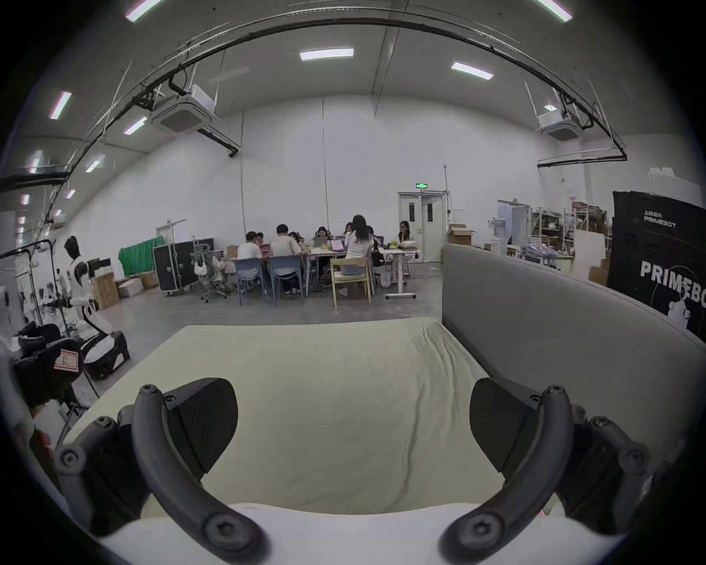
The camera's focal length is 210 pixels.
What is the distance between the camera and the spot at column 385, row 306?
approx. 3.05 m

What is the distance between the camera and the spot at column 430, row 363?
approx. 0.91 m

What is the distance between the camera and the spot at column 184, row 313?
approx. 2.98 m

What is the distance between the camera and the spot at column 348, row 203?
approx. 5.71 m

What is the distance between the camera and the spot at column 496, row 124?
approx. 5.10 m

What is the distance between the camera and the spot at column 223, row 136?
approx. 3.99 m

